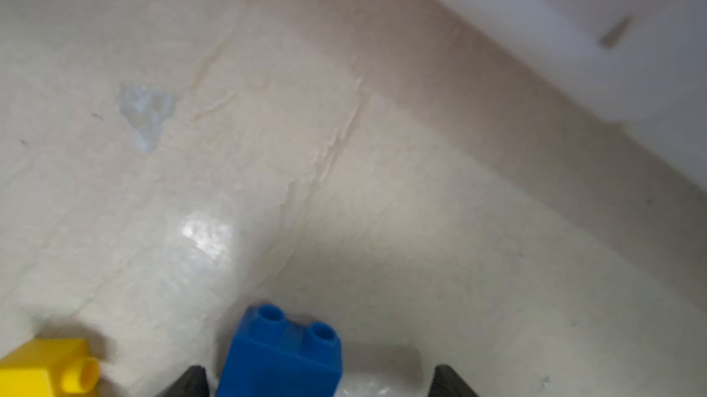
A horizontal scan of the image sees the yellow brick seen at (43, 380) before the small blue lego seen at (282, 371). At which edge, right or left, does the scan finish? right
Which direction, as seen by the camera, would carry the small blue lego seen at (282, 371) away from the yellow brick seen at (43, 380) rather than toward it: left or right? right
